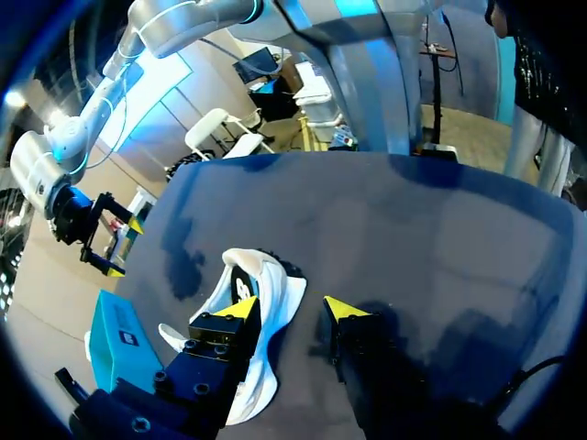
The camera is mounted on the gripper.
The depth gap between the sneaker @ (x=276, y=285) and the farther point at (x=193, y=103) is 147 centimeters.
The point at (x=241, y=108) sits 218 centimeters from the camera.
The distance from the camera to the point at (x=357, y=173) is 35 centimeters.
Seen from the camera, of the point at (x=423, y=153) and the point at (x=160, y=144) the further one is the point at (x=160, y=144).
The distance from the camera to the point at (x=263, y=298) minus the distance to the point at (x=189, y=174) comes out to -53 centimeters.
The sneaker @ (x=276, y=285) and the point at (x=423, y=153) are 97 centimeters apart.
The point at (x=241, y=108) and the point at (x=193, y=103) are 69 centimeters apart.
